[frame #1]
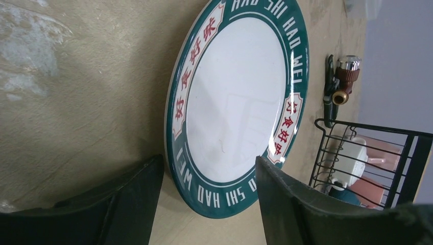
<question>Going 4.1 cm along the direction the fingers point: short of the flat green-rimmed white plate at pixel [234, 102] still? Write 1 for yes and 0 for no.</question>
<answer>1</answer>
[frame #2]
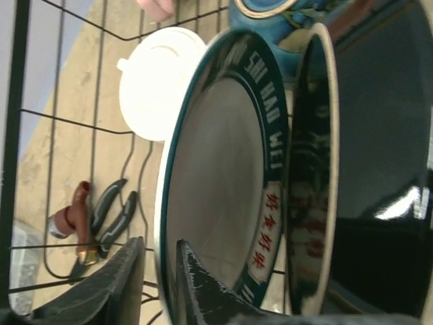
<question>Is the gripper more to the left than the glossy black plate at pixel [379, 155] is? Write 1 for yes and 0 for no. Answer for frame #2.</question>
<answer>1</answer>
